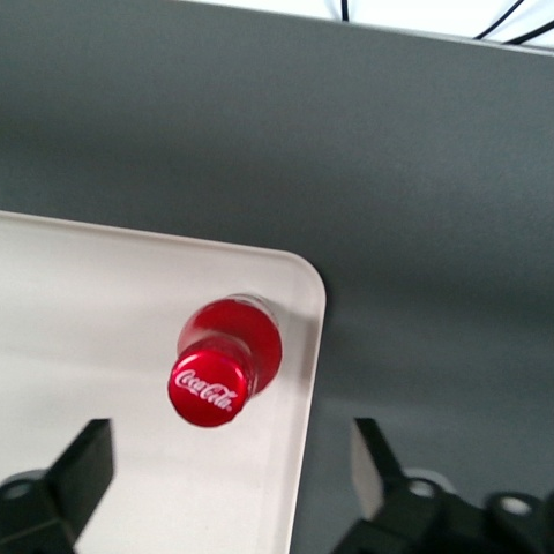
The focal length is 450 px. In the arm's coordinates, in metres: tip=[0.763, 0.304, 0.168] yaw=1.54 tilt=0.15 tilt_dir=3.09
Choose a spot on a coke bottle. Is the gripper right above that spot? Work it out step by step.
Coke bottle: pixel (223, 367)
Spot straight below the gripper: (231, 413)
Error right in the image ≈ -0.003 m
Error up in the image ≈ 0.018 m
Image right, in the arm's axes = (cos(yaw), sin(yaw)) = (cos(1.54), sin(1.54)) = (0.031, 1.000)
Image up, in the arm's axes = (-sin(yaw), cos(yaw)) = (-1.000, 0.031)
Move = error right × image right + error up × image up = -0.003 × (0.031, 1.000) + 0.018 × (-1.000, 0.031) = (-0.018, -0.002) m
New position = tip + move = (0.763, 0.304) + (-0.018, -0.002) = (0.745, 0.302) m
Distance to move = √((-0.018)² + (-0.002)²) = 0.018 m
Lined up (within 0.02 m)? 0.018 < 0.02, so yes
